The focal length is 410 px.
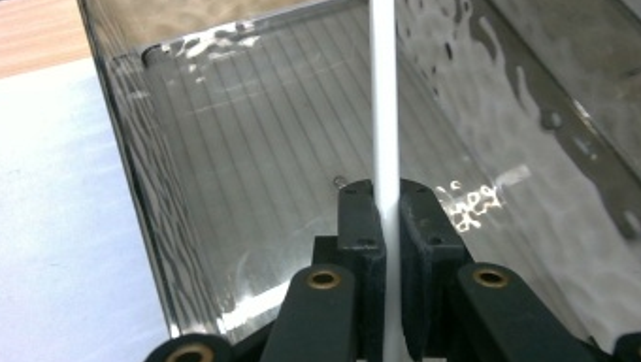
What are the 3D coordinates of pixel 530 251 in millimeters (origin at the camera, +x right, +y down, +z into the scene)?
(103, 35, 193)

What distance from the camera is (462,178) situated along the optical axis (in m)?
0.211

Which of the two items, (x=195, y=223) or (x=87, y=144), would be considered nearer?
(x=195, y=223)

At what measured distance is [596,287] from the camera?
0.162m

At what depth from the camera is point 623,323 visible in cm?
15.5

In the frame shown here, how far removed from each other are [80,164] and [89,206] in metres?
0.026

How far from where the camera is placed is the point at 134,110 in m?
0.175

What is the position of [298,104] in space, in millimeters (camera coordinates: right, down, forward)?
(-12, -43, 232)

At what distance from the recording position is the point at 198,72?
0.796 feet

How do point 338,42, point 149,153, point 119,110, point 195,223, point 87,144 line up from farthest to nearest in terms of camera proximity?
point 338,42 > point 87,144 > point 195,223 > point 149,153 > point 119,110

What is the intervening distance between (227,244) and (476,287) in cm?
14.8

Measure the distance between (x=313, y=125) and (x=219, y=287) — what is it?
97 millimetres

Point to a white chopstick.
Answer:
(383, 72)

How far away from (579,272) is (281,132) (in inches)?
6.22

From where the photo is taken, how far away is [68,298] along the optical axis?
18.8 cm

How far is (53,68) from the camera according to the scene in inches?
9.76

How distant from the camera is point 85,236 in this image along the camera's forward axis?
201 mm

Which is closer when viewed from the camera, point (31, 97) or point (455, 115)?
point (455, 115)
